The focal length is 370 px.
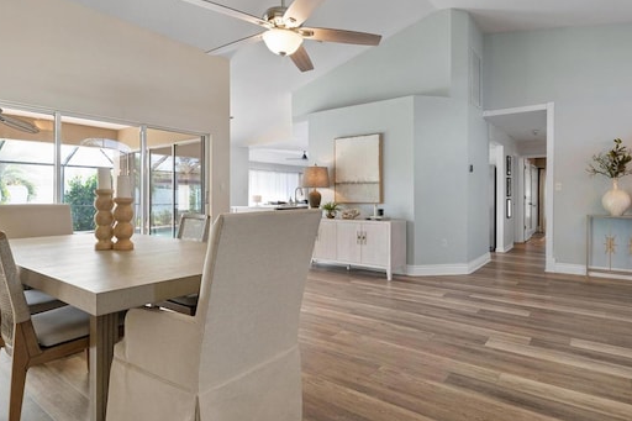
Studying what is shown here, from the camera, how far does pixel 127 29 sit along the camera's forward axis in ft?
13.8

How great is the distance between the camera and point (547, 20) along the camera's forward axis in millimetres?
4609

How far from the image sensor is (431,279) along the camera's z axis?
460 centimetres

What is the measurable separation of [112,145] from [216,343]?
413 cm

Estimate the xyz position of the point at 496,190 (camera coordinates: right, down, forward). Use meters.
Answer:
(3.46, -0.38, 6.89)

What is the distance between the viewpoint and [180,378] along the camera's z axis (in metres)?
1.37

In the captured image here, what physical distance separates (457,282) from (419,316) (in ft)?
4.82

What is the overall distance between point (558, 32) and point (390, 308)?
443 cm

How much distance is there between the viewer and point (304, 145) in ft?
33.2

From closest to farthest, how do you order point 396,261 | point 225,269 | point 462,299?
point 225,269, point 462,299, point 396,261

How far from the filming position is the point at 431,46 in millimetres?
4897

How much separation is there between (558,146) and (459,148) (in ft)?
4.48

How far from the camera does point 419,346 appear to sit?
2605mm

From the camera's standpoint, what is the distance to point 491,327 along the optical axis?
292cm

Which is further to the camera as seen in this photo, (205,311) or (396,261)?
(396,261)

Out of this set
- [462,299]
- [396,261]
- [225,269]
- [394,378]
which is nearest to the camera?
[225,269]

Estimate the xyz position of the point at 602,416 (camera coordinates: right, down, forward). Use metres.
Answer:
(1.38, 0.98, 1.76)

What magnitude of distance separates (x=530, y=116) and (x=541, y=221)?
6.24 metres

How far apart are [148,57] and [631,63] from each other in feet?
19.5

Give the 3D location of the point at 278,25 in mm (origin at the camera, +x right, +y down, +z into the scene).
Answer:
(-249, -1253, 2468)

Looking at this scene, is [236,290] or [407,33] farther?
[407,33]

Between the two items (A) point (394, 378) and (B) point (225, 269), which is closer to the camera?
(B) point (225, 269)

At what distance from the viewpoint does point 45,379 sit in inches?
89.0
